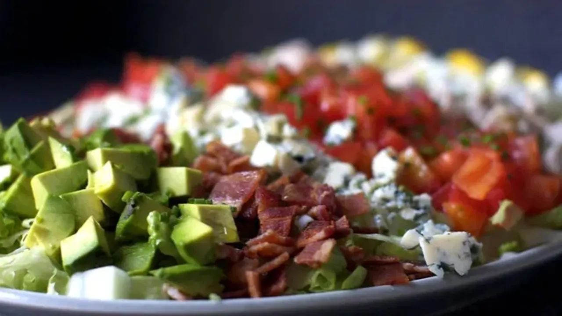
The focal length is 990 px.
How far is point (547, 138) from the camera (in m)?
0.447
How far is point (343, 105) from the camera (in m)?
0.436
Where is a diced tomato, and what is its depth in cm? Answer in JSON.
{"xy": [479, 174], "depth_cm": 37.7}
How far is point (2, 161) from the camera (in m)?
0.356
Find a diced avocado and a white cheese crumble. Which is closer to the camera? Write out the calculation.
Diced avocado: at (192, 279), depth ≈ 30.4 cm
White cheese crumble: at (339, 131), depth ≈ 41.5 cm
Comparison: 30.4 < 41.5
Closer: diced avocado
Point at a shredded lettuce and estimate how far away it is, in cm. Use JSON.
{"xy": [163, 233], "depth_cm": 31.1}
